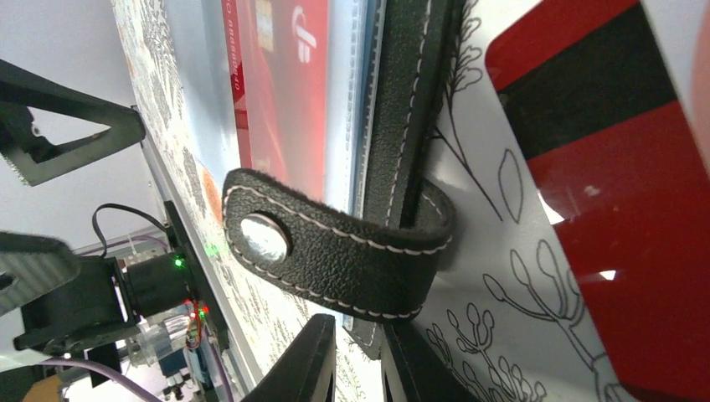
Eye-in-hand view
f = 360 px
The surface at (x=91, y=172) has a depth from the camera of 0.597 meters.
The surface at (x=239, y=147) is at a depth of 0.125 meters.
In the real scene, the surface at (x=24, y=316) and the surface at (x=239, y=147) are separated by 0.346 meters, point to point.
